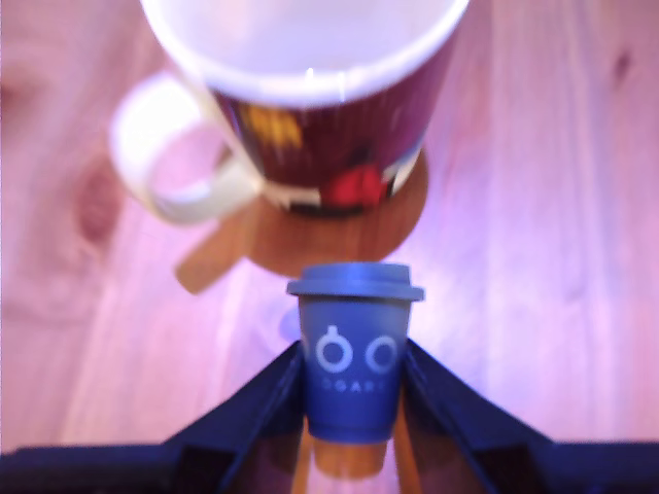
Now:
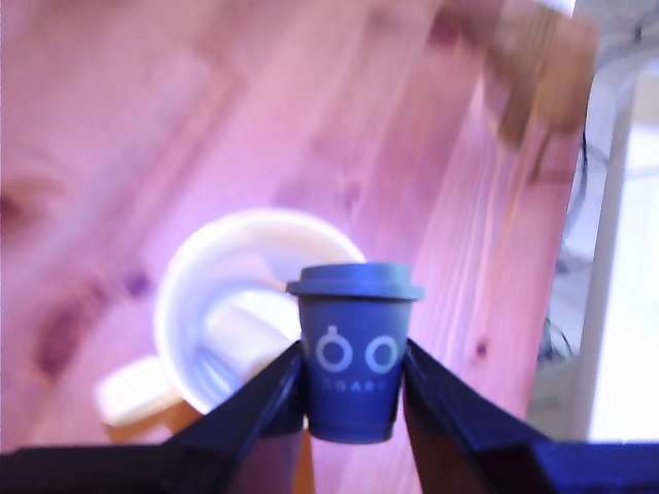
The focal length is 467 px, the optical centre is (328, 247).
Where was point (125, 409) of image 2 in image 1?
[155, 155]
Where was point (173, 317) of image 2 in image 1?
[174, 13]
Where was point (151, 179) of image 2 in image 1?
[144, 16]
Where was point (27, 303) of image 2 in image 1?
[51, 178]
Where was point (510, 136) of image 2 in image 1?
out of view
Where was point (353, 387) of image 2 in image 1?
moved
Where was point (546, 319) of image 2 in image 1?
out of view
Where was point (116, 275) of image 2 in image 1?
hidden
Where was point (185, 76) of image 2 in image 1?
out of view
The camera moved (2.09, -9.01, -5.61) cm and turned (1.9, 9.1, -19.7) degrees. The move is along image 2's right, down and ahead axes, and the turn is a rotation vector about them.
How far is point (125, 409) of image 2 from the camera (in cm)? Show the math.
In image 1: (155, 155)
Lens distortion: small
With the camera's turn undone = (155, 155) rotated by (-1.9, -9.1, 19.7) degrees = (111, 96)
Disparity in y = 96 - 409 = -313 px
Pixels from centre = 96 - 247 = -151 px
Depth = (focal length * move down - pixels from centre * move ahead) / disparity = (467 * (-9.01) - (-151) * (-5.61)) / (-313) = (-4207.67 - 847.11) / (-313) = -5054.78 / (-313) = 16.1 cm
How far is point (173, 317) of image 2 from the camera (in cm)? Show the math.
In image 1: (174, 13)
Lens distortion: small
With the camera's turn undone = (174, 13) rotated by (-1.9, -9.1, 19.7) degrees = (183, -32)
Disparity in y = -32 - 317 = -349 px
Pixels from centre = -32 - 247 = -279 px
Depth = (focal length * move down - pixels from centre * move ahead) / disparity = (467 * (-9.01) - (-279) * (-5.61)) / (-349) = (-4207.67 - 1565.19) / (-349) = -5772.86 / (-349) = 16.5 cm
